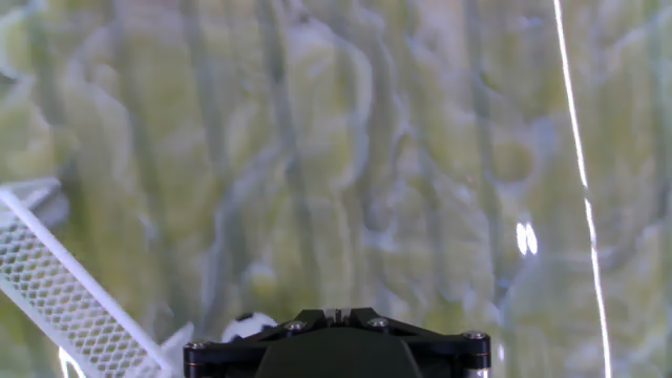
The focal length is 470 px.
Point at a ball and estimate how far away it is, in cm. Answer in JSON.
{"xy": [250, 323], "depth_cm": 29.3}
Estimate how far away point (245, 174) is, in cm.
27.9
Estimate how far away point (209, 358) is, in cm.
12.1
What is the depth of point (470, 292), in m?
0.314
